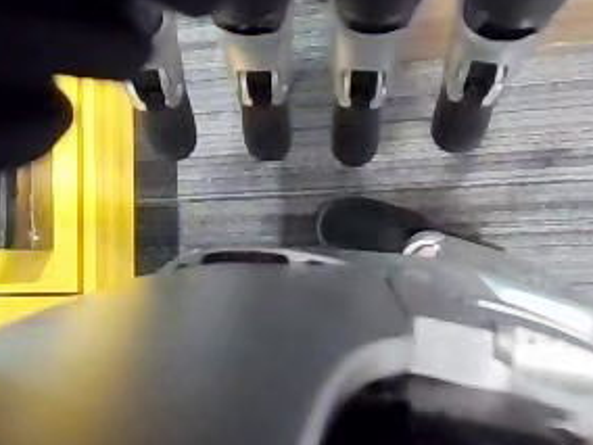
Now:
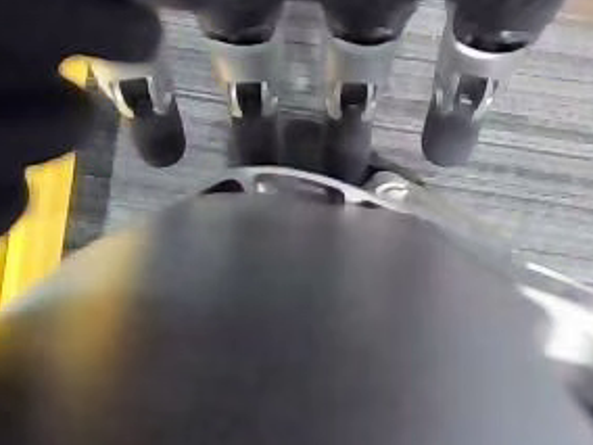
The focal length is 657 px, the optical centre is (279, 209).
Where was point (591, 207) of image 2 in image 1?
out of view
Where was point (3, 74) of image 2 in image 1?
on the gripper
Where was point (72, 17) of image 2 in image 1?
on the gripper
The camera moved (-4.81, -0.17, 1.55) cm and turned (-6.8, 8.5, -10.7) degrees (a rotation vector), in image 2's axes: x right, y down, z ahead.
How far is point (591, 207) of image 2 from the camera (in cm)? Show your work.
Same point in image 1: out of view, so can't triangulate
Estimated depth ≈ 65.1 cm
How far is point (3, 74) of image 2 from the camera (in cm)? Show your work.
Same point in image 1: it moves with the camera, so can't triangulate
Estimated depth ≈ 6.5 cm
